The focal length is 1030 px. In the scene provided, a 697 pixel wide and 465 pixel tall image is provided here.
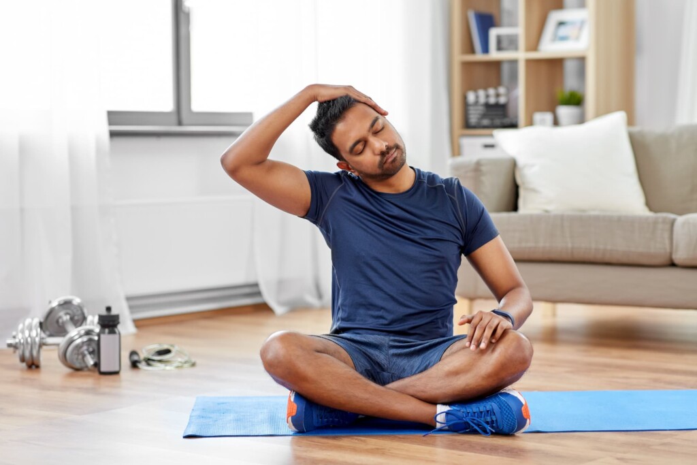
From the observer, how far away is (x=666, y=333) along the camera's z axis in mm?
3820

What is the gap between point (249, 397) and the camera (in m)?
2.69

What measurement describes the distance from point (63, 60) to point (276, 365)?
206cm

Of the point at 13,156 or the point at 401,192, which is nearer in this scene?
the point at 401,192

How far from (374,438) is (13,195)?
1.96 metres

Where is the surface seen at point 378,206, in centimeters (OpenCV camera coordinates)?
(7, -6, 233)

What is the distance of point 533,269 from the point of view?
12.0 ft

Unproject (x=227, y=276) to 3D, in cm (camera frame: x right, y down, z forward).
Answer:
(-53, 20, 453)

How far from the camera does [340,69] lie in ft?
15.8

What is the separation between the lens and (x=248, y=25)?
4574 millimetres

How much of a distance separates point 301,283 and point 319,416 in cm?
246

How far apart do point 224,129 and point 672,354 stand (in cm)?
221

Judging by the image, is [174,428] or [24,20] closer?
[174,428]

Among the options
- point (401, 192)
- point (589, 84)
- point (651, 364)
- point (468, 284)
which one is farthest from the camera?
point (589, 84)

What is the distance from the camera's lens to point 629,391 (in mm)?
2717

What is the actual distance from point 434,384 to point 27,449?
871 mm

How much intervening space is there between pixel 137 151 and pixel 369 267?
223cm

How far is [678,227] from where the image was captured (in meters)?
3.42

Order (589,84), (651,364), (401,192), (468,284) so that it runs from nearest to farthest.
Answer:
(401,192) → (651,364) → (468,284) → (589,84)

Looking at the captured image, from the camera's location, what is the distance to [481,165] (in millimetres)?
3895

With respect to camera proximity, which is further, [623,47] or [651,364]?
[623,47]

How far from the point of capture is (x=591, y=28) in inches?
197

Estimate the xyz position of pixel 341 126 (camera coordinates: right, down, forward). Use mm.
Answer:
(-16, -235, 2268)
